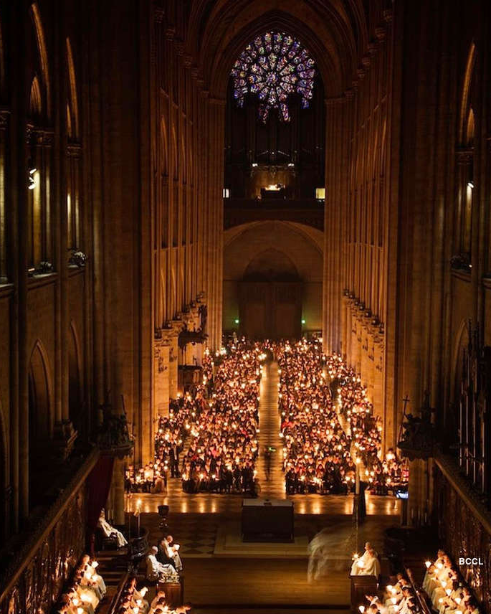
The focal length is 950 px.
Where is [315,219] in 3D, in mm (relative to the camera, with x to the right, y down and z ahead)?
(4275, -5398, 58098)

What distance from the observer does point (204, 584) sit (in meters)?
21.0

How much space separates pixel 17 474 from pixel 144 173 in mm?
14996

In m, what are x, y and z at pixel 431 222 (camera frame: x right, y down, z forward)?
(4.89, -2.21, 24.76)

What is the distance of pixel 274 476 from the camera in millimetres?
30182

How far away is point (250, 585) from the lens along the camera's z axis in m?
20.8

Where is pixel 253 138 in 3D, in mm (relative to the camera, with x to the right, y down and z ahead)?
(500, -10666, 59968)

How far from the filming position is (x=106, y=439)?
2284 cm

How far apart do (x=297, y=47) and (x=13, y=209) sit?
45.2 meters

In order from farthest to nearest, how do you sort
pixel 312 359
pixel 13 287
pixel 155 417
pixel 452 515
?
pixel 312 359, pixel 155 417, pixel 452 515, pixel 13 287

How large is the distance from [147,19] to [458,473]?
17.2 m

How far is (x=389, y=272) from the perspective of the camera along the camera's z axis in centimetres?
3226

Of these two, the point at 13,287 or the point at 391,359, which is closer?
the point at 13,287

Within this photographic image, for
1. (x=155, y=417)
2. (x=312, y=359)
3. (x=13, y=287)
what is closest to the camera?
(x=13, y=287)

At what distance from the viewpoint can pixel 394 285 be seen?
32.0 meters

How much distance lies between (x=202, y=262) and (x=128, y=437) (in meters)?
30.0

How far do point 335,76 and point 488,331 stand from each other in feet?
125

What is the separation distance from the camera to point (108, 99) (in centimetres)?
2659

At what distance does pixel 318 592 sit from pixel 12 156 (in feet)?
36.9

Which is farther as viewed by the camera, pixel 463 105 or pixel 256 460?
pixel 256 460

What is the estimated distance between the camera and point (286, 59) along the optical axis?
5875 cm

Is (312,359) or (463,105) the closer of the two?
(463,105)

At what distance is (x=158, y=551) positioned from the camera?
20519 millimetres
